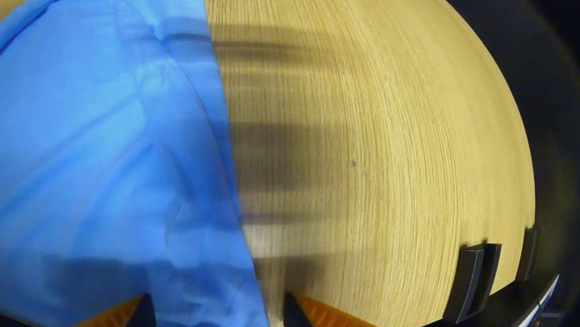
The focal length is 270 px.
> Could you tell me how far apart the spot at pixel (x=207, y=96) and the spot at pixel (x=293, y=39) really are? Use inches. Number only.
3.6
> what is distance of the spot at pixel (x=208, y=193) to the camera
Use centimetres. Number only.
13.2
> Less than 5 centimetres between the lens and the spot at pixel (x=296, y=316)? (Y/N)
N.
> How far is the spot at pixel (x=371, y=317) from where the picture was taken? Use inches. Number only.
5.6
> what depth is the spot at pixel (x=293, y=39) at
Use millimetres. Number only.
182
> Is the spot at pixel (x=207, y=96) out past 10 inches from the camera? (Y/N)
N.
